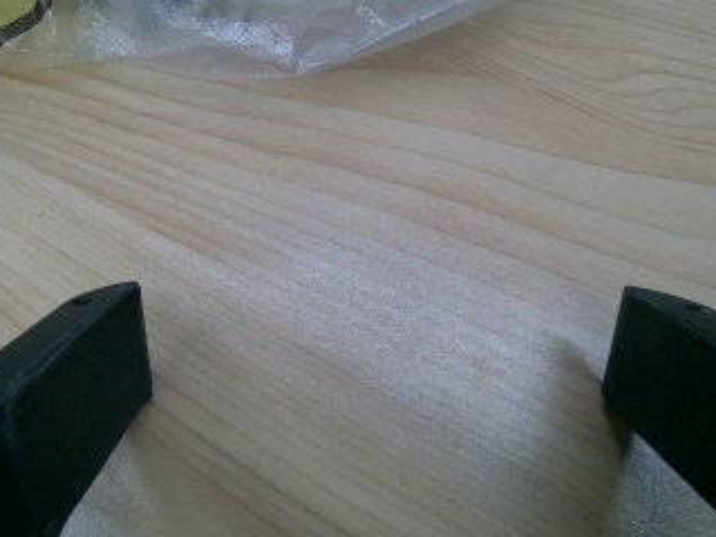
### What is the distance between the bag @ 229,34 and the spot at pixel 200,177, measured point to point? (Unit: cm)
~5.4 centimeters

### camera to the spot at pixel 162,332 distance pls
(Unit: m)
Roughly 0.136 meters from the viewpoint.

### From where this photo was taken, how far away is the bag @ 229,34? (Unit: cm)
Somewhere near 16.8 centimeters.

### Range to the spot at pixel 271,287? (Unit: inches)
It's about 5.5 inches away.

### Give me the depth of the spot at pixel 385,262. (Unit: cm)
I'd say 14.4 centimeters.

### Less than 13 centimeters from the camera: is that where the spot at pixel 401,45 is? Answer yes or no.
no

